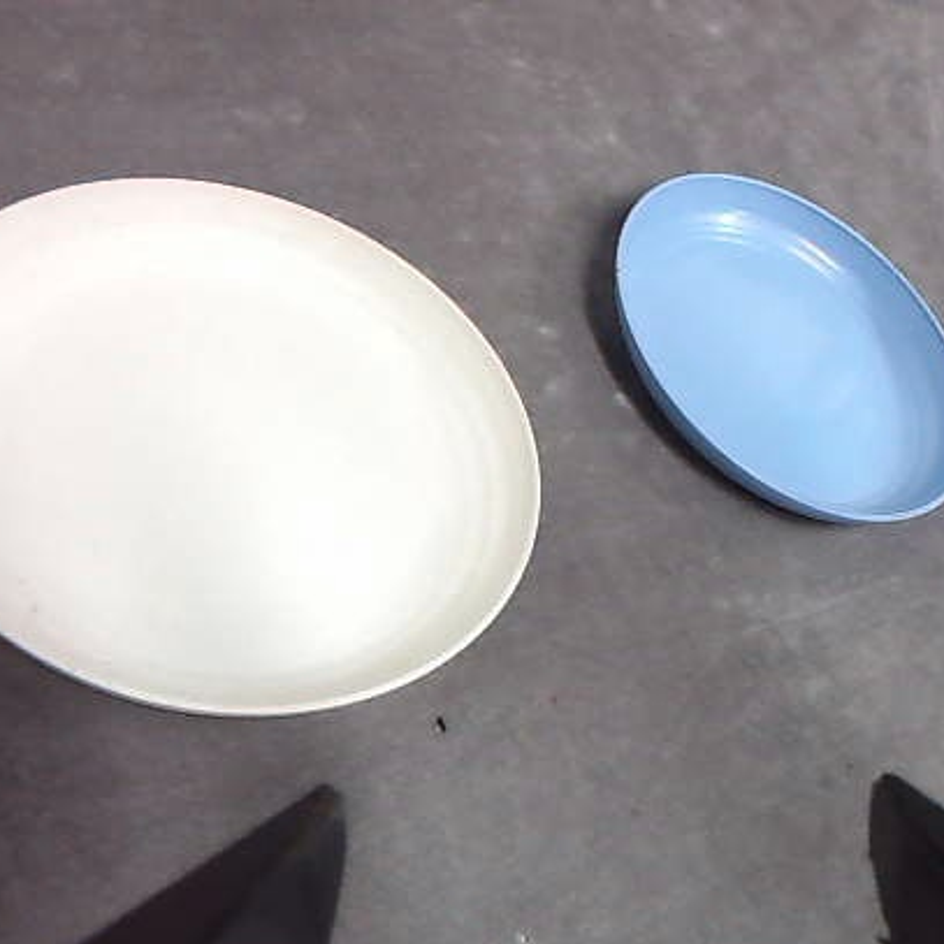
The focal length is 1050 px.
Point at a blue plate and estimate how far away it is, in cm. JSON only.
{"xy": [796, 346], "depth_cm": 52.8}
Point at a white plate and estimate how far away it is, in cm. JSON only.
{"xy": [202, 444], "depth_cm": 35.2}
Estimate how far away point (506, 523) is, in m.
0.381
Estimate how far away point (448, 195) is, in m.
0.468
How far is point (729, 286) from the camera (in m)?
0.524
